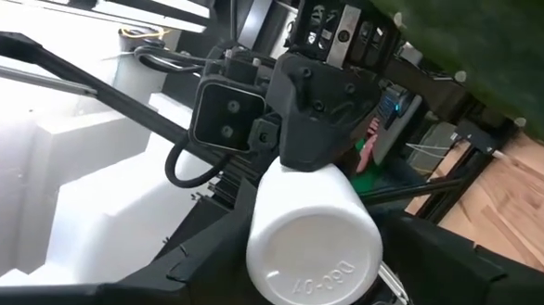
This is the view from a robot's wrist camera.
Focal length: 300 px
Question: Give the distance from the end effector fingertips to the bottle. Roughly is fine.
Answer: roughly 2 centimetres

